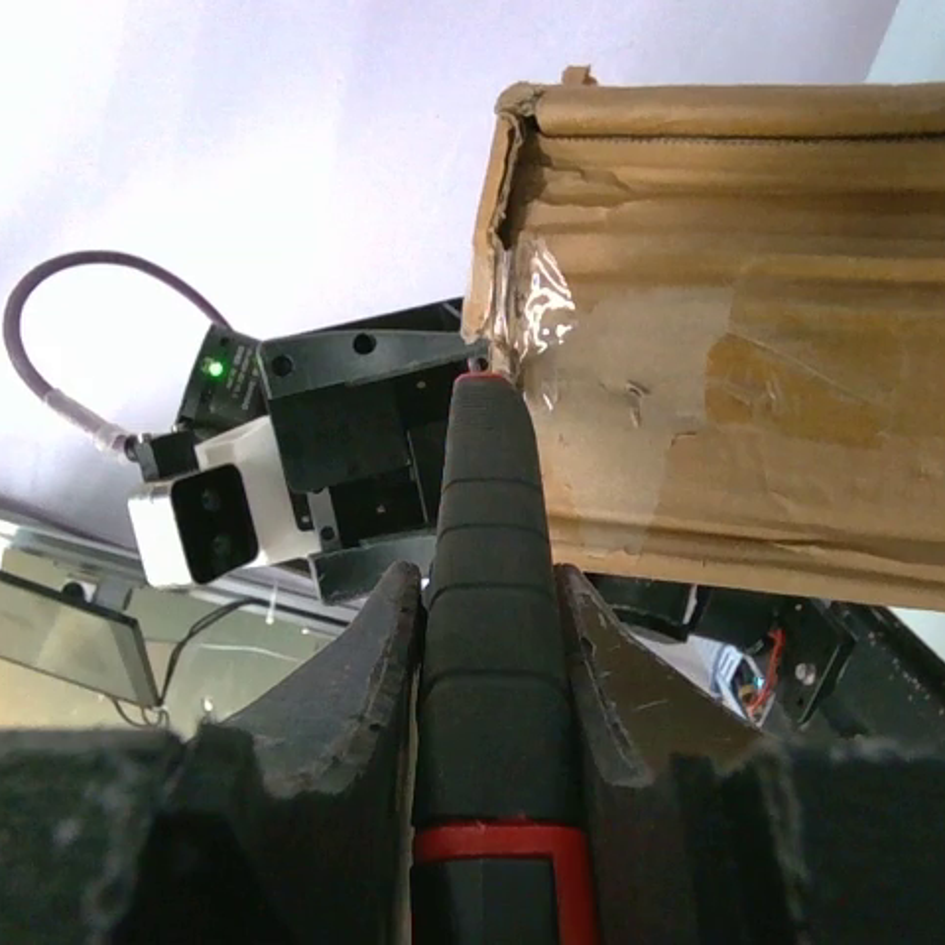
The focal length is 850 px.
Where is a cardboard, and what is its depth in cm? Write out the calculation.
Position in the image: (900, 323)
Endpoints: (892, 87), (892, 603)
Size in pixels = 603 − 87 = 516 px
Actual size ≈ 12.1 cm
Depth = focal length × actual size ÷ size in pixels = 850 × 12.1 ÷ 516 = 19.9 cm
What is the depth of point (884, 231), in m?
0.201
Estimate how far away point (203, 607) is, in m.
0.918
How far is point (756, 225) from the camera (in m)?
0.210
